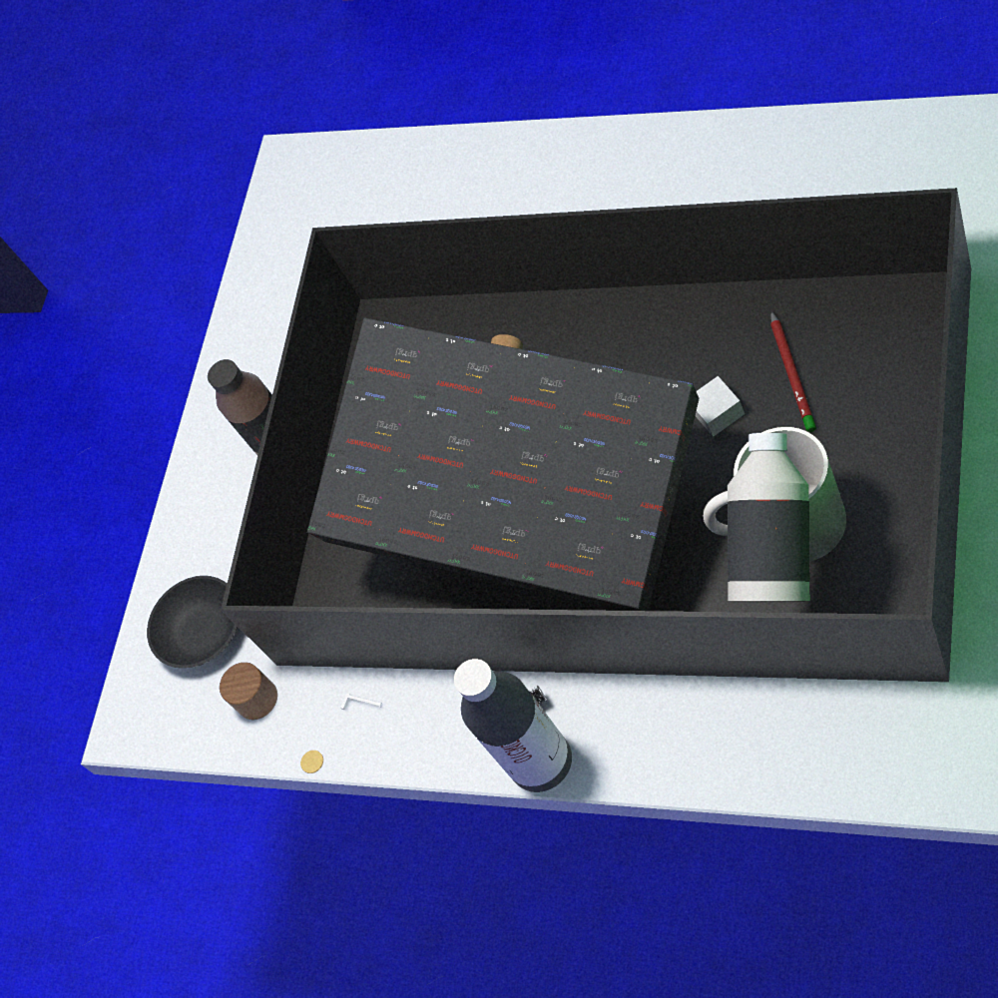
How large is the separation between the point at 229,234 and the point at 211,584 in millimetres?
1173

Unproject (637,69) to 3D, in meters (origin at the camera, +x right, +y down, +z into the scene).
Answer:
(0.199, -0.619, 2.754)

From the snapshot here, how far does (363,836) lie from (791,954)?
540 millimetres

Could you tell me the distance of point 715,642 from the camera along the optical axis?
153.7 cm

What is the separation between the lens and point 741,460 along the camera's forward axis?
157.8 cm

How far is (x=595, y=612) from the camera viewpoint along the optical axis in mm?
1527

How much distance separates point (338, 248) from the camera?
1834mm

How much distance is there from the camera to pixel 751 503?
1486 mm

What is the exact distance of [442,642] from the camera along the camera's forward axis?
1.627 meters

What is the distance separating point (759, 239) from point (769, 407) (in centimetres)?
15.2

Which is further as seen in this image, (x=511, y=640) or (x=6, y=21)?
(x=6, y=21)

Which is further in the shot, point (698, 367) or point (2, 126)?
point (2, 126)

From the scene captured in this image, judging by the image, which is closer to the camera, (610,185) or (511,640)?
(511,640)

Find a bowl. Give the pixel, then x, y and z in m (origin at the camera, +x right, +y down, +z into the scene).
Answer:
(190,623), at (-0.289, 0.116, 1.787)

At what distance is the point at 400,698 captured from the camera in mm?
1684

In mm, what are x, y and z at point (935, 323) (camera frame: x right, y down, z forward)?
(387, -155, 1693)

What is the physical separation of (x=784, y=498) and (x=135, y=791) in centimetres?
123.3

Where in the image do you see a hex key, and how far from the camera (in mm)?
[359, 700], 1691 mm

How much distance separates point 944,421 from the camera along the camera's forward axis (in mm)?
1519
